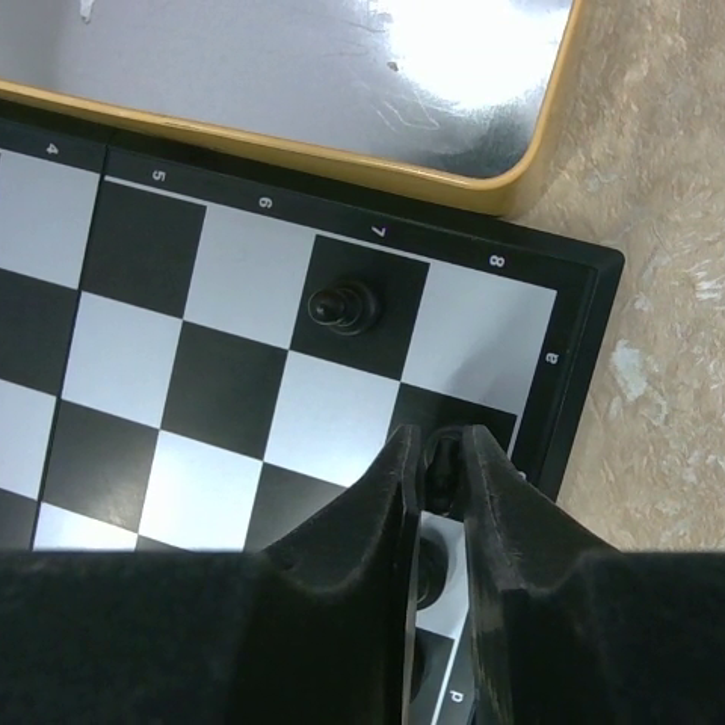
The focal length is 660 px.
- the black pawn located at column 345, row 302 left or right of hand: Left.
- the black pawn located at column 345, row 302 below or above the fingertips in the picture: Above.
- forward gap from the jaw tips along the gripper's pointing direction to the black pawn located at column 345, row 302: 3 cm.
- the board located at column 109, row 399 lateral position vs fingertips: Left: 9 cm.
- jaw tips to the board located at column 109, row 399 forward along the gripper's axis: 3 cm.
